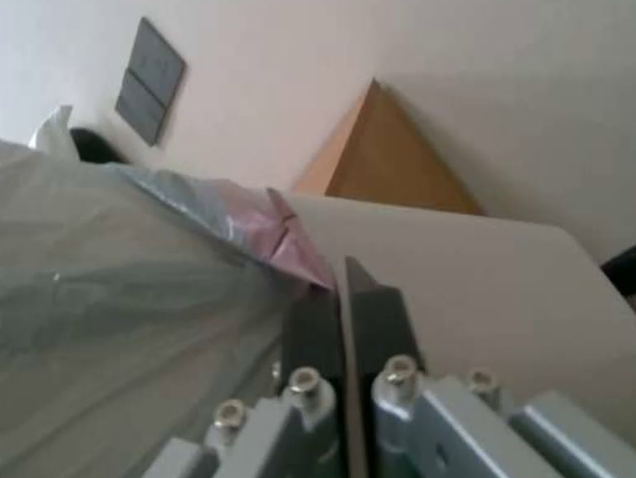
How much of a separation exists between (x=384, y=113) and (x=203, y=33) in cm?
30.7

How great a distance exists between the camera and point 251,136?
684 mm

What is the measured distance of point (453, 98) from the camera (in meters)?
0.538

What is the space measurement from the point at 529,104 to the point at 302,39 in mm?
315

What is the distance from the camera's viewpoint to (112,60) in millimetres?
707

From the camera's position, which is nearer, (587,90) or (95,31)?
(587,90)

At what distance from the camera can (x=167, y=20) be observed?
0.632 meters

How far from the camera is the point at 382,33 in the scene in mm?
528

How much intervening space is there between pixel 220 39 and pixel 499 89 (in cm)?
41.3

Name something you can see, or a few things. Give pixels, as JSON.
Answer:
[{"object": "bin", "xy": [498, 287]}]

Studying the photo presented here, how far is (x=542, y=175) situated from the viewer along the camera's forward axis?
21.50 inches

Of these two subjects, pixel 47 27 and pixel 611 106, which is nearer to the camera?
pixel 611 106

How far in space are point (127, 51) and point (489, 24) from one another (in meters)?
0.584

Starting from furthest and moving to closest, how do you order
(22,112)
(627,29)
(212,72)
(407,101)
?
(22,112) → (212,72) → (407,101) → (627,29)

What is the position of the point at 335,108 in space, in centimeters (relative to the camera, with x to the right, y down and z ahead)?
(2.6, -15.0, 60.5)

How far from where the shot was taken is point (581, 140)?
1.664ft

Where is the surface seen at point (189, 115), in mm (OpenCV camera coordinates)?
(-230, -167, 709)

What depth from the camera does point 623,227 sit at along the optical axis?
1.782ft
